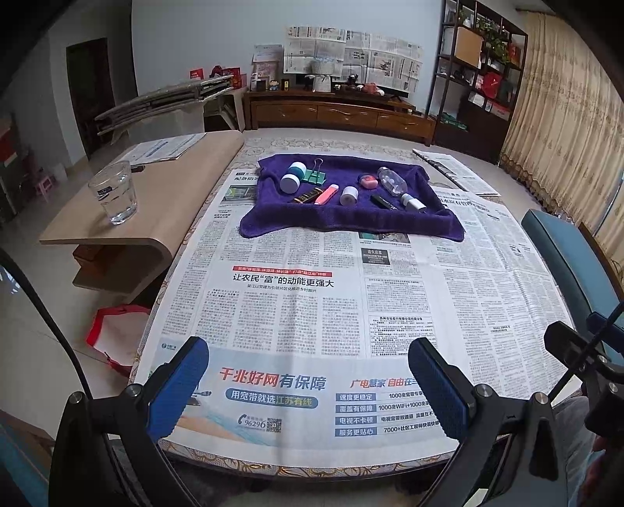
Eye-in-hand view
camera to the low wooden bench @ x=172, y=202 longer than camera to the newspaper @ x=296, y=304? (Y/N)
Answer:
Y
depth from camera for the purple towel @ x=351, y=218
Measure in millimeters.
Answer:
366 mm
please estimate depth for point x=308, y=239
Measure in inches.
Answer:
14.2 in
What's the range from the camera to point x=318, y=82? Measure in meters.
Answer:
1.631 m
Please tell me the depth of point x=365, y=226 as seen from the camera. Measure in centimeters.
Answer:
37.2 cm
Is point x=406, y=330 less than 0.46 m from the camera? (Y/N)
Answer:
Y
